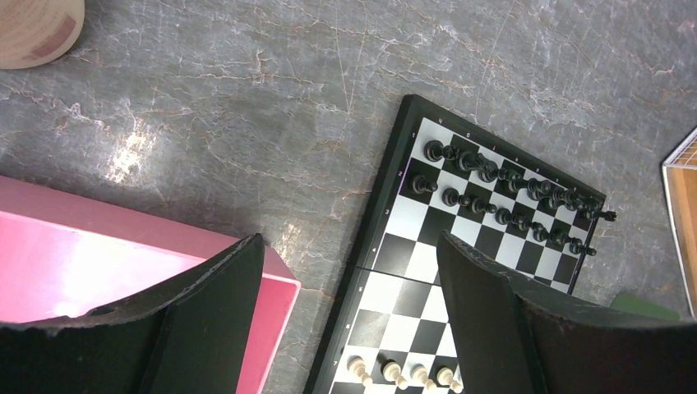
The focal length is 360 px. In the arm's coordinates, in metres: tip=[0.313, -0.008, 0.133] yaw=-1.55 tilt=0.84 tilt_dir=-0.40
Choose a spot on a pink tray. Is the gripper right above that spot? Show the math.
Pink tray: pixel (88, 250)
Where the gripper would land: (281, 203)
Offset right in the image ≈ -0.119 m
Offset up in the image ≈ -0.022 m
Image right, in the arm's axes = (cos(yaw), sin(yaw)) = (cos(-1.55), sin(-1.55)) = (0.021, -1.000)
Image up, in the arm's axes = (-sin(yaw), cos(yaw)) = (1.000, 0.021)
Move = offset right × image right + offset up × image up = -0.119 × (0.021, -1.000) + (-0.022) × (1.000, 0.021) = (-0.024, 0.119) m
New position = tip + move = (0.313, -0.008) + (-0.024, 0.119) = (0.289, 0.111) m
Length of the move = √((-0.024)² + 0.119²) = 0.121 m
Lined up (within 0.02 m)? 0.121 ≥ 0.02, so no
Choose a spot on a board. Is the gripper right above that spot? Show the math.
Board: pixel (388, 326)
Where the gripper would land: (281, 203)
Offset right in the image ≈ 0.084 m
Offset up in the image ≈ -0.108 m
Image right, in the arm's axes = (cos(yaw), sin(yaw)) = (cos(-1.55), sin(-1.55)) = (0.021, -1.000)
Image up, in the arm's axes = (-sin(yaw), cos(yaw)) = (1.000, 0.021)
Move = offset right × image right + offset up × image up = 0.084 × (0.021, -1.000) + (-0.108) × (1.000, 0.021) = (-0.106, -0.086) m
New position = tip + move = (0.313, -0.008) + (-0.106, -0.086) = (0.207, -0.094) m
Length of the move = √((-0.106)² + (-0.086)²) = 0.136 m
Lined up (within 0.02 m)? 0.136 ≥ 0.02, so no
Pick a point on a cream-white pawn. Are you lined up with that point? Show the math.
Cream-white pawn: pixel (446, 369)
Where the gripper would land: (281, 203)
Offset right in the image ≈ 0.147 m
Offset up in the image ≈ -0.165 m
Image right, in the arm's axes = (cos(yaw), sin(yaw)) = (cos(-1.55), sin(-1.55)) = (0.021, -1.000)
Image up, in the arm's axes = (-sin(yaw), cos(yaw)) = (1.000, 0.021)
Move = offset right × image right + offset up × image up = 0.147 × (0.021, -1.000) + (-0.165) × (1.000, 0.021) = (-0.162, -0.150) m
New position = tip + move = (0.313, -0.008) + (-0.162, -0.150) = (0.151, -0.158) m
Length of the move = √((-0.162)² + (-0.150)²) = 0.221 m
Lined up (within 0.02 m)? 0.221 ≥ 0.02, so no
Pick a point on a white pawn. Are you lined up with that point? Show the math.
White pawn: pixel (390, 369)
Where the gripper would land: (281, 203)
Offset right in the image ≈ 0.084 m
Offset up in the image ≈ -0.146 m
Image right, in the arm's axes = (cos(yaw), sin(yaw)) = (cos(-1.55), sin(-1.55)) = (0.021, -1.000)
Image up, in the arm's axes = (-sin(yaw), cos(yaw)) = (1.000, 0.021)
Move = offset right × image right + offset up × image up = 0.084 × (0.021, -1.000) + (-0.146) × (1.000, 0.021) = (-0.144, -0.087) m
New position = tip + move = (0.313, -0.008) + (-0.144, -0.087) = (0.169, -0.095) m
Length of the move = √((-0.144)² + (-0.087)²) = 0.168 m
Lined up (within 0.02 m)? 0.168 ≥ 0.02, so no
